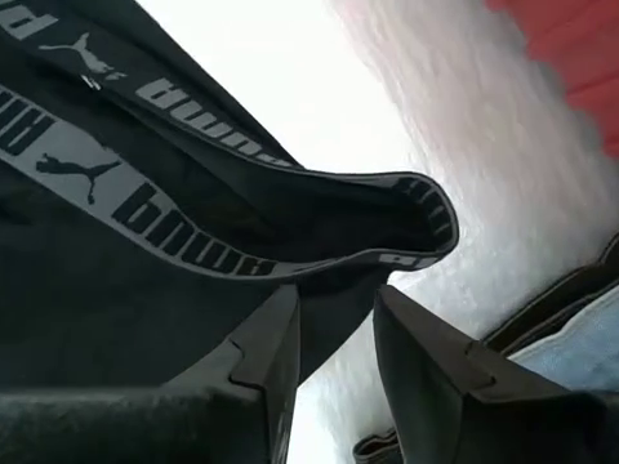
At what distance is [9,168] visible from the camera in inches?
7.06

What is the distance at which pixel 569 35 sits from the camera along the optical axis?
7.53 inches

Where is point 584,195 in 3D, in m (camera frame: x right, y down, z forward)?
(0.151, -0.020, 0.232)

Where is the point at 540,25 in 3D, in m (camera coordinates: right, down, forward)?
(0.113, -0.101, 0.205)

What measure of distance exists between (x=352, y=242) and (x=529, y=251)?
0.11 metres

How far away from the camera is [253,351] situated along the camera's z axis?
68mm

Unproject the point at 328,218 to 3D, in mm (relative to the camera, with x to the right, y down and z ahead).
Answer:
(8, -6, 182)

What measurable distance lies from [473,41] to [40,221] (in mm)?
234

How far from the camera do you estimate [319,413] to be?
22.5 cm

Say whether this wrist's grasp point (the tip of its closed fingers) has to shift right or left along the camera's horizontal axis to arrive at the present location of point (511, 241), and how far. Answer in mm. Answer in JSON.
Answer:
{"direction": "right", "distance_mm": 103}

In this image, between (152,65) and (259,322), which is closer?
(259,322)

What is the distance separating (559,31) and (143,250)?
21.7 cm

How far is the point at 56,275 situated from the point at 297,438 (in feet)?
0.49

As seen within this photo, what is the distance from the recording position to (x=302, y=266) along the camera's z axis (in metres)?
0.18

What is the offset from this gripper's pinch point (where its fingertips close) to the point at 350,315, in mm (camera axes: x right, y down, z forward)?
(10, 17, 72)

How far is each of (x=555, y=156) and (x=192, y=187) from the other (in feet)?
0.63

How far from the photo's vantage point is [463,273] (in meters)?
0.23

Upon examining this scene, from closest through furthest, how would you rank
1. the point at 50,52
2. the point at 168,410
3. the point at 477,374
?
the point at 168,410, the point at 477,374, the point at 50,52

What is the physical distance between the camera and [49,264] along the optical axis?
18.5 cm

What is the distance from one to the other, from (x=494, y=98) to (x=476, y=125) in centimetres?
1.7

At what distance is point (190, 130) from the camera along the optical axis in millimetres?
182

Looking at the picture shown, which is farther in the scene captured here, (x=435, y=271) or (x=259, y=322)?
(x=435, y=271)

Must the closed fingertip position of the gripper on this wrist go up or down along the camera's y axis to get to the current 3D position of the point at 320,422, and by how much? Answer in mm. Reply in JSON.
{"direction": "down", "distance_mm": 84}

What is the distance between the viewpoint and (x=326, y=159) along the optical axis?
0.718 feet

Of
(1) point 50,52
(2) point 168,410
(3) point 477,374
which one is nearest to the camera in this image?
(2) point 168,410

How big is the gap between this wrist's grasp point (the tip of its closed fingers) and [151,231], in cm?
11.0
